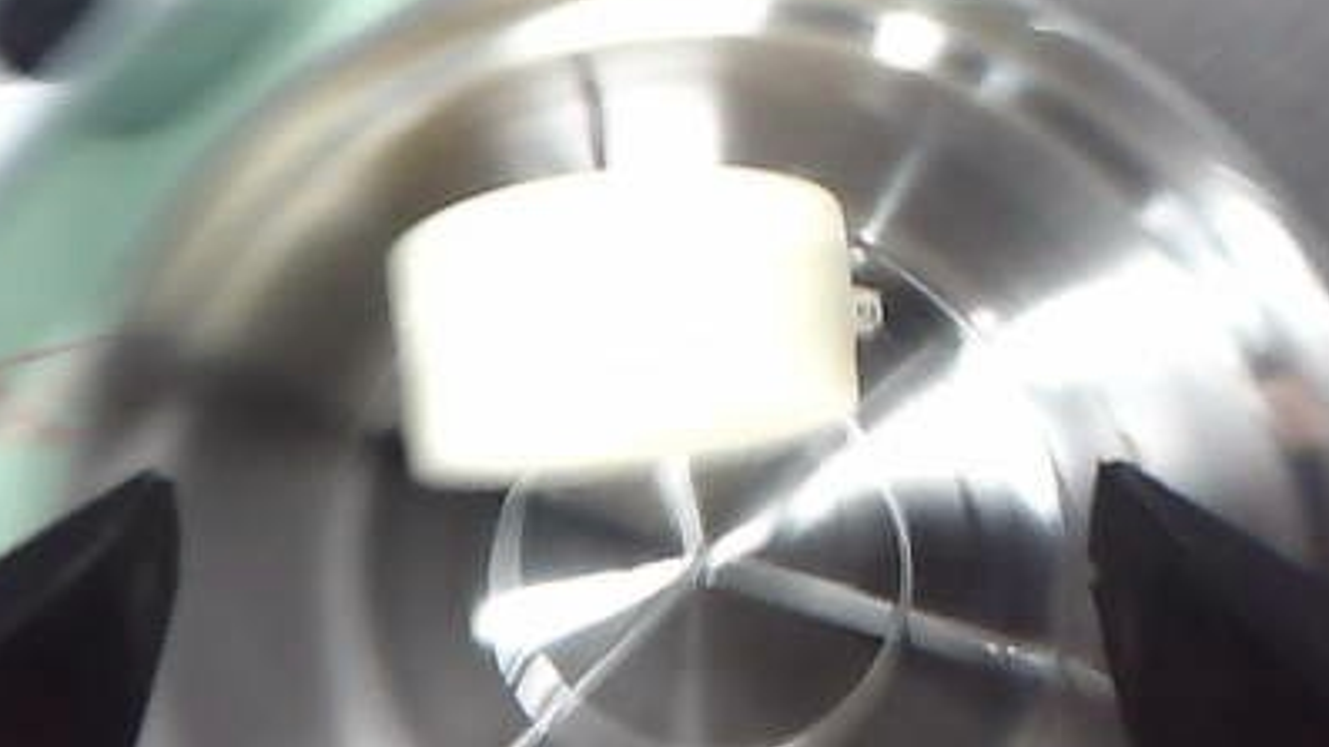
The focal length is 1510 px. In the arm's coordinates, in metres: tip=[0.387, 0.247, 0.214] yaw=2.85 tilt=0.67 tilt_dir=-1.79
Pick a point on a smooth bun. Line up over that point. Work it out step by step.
Smooth bun: pixel (614, 316)
Where the gripper would land: (672, 564)
Gap right in the picture ~ -0.006 m
Gap up in the picture ~ 0.027 m
Picture right, in the arm's axes = (cos(yaw), sin(yaw)) = (cos(2.85), sin(2.85)) = (-0.958, 0.287)
Picture up, in the arm's axes = (-sin(yaw), cos(yaw)) = (-0.287, -0.958)
Move = gap right * picture right + gap up * picture up = -0.006 * (-0.958, 0.287) + 0.027 * (-0.287, -0.958) = (-0.002, -0.028) m
New position = tip + move = (0.387, 0.247) + (-0.002, -0.028) = (0.385, 0.219) m
Distance to move = sqrt((-0.002)**2 + (-0.028)**2) = 0.028 m
Lined up already (within 0.02 m)? 0.028 >= 0.02, so no
